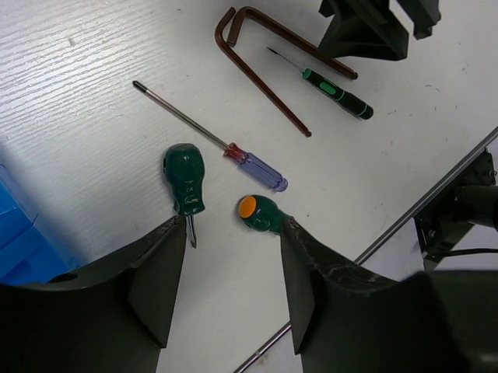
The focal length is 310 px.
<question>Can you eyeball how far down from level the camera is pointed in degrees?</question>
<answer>61</answer>
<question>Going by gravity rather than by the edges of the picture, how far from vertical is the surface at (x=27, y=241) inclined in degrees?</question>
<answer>35</answer>
